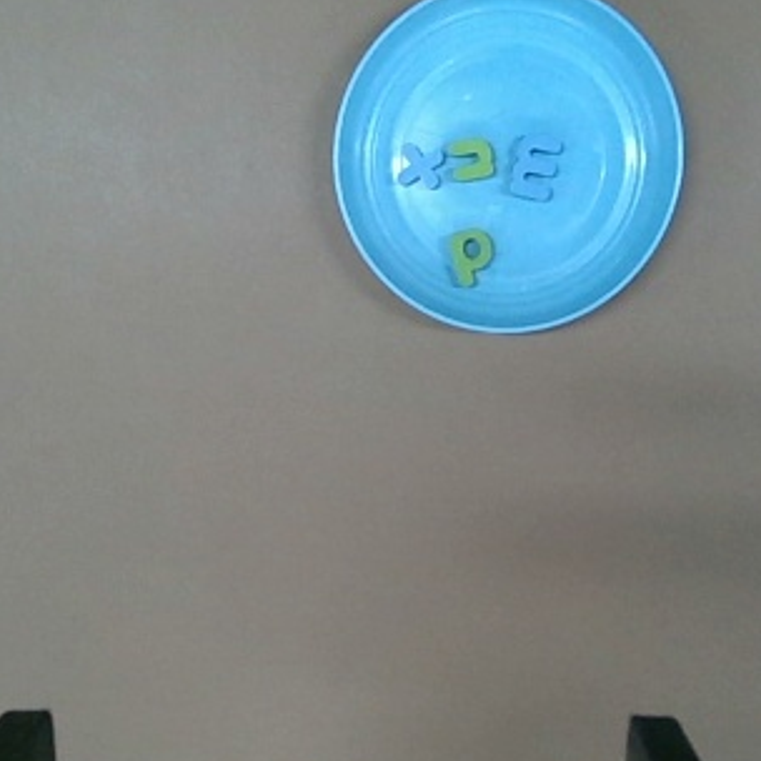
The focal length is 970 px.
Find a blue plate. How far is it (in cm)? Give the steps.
Pixel: (506, 153)
Edges: (336, 153), (682, 153)
Size in pixels = 682 - 336 = 346 px
Real size ~ 19.7 cm
Distance = focal length * real size / size in pixels = 970 * 19.7 / 346 = 55.2 cm
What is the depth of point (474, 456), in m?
0.605
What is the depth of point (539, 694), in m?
0.628
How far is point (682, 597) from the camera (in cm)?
61.5
